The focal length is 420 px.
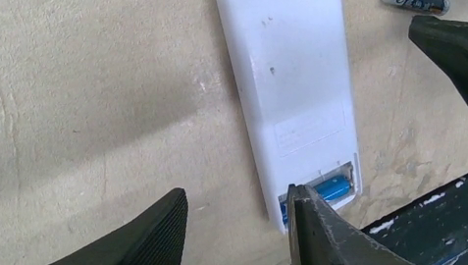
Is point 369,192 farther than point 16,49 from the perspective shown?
Yes

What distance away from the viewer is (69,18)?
15.9 centimetres

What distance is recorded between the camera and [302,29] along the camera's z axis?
0.579 feet

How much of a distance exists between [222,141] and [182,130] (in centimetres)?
2.1

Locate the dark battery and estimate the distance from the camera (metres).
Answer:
(415, 0), 0.206 metres

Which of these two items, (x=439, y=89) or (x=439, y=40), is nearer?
(x=439, y=40)

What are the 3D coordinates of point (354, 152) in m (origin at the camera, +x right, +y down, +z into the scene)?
(0.063, 0.010, 0.216)

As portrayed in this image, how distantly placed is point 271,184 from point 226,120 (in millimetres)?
37

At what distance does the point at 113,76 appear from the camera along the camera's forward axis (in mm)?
172

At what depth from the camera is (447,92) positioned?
0.826ft

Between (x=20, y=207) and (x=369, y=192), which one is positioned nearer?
(x=20, y=207)

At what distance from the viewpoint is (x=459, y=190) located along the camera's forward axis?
0.29 meters

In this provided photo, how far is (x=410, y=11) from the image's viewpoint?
0.22 meters

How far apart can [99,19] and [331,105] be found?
0.354 ft

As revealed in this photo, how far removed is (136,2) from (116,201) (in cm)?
8.6

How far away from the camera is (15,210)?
0.577 feet

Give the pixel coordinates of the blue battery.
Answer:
(330,189)

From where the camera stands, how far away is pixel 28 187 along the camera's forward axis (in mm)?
175

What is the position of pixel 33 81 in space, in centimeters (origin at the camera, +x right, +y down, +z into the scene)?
(-7.4, -1.9, 16.2)
